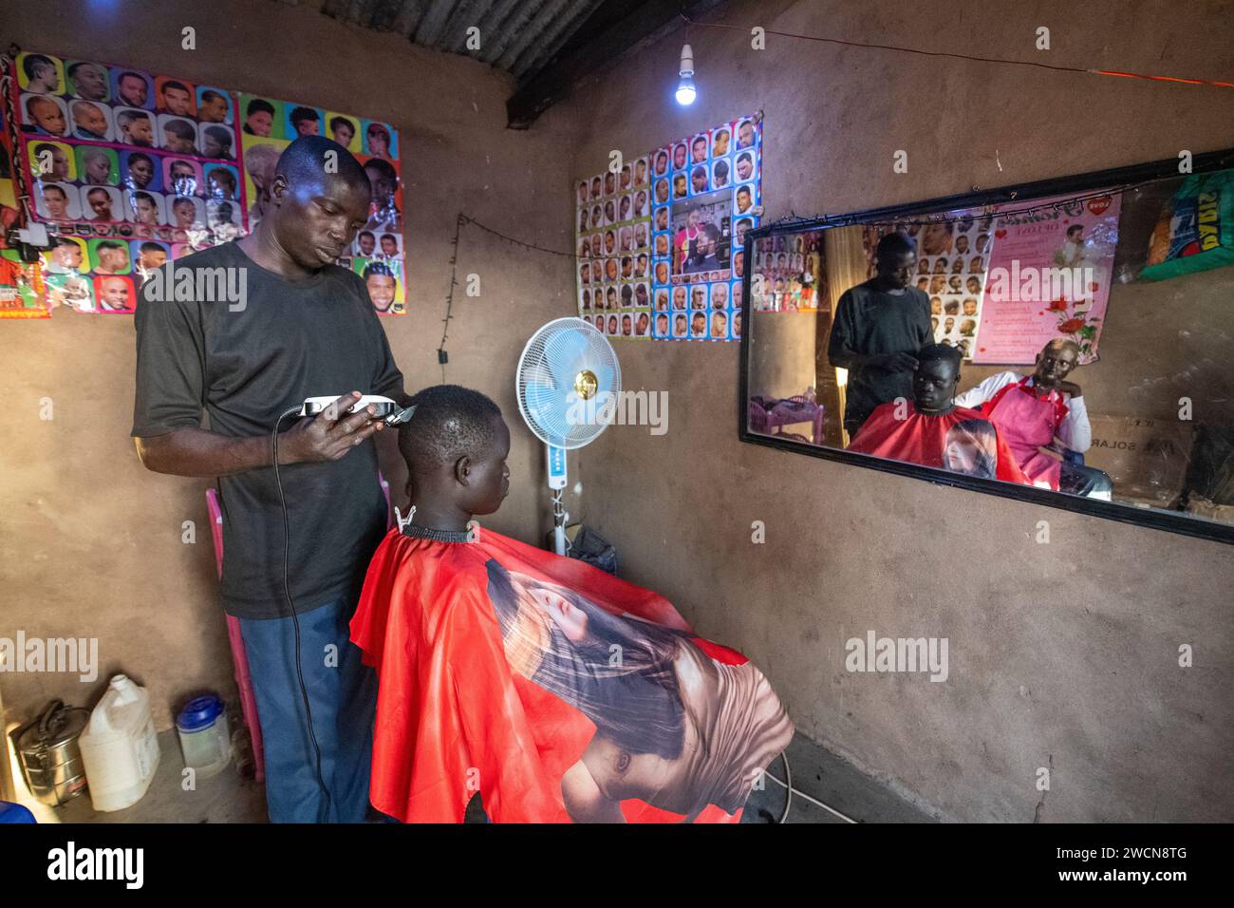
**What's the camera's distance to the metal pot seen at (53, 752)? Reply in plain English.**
The metal pot seen at (53, 752) is at a depth of 164.6 centimetres.

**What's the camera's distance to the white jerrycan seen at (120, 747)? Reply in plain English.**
The white jerrycan seen at (120, 747) is at a depth of 165.5 centimetres.

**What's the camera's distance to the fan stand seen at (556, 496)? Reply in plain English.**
The fan stand seen at (556, 496) is at a depth of 205.8 centimetres.

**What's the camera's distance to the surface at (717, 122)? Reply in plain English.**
The surface at (717, 122) is at a depth of 190.7 centimetres.

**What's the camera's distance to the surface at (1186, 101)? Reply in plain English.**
The surface at (1186, 101) is at a depth of 114.3 centimetres.

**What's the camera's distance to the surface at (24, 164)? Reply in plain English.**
The surface at (24, 164) is at a depth of 163.6 centimetres.

